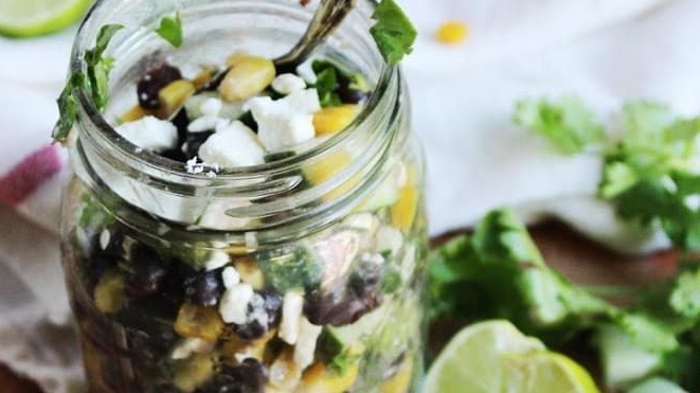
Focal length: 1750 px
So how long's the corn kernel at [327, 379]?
Approximately 1.4 cm.
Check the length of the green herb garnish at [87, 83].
Best guess, 2.7 cm.
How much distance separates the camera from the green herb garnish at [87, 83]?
About 35.9 cm.
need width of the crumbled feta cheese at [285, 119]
It measures about 1.3 cm.
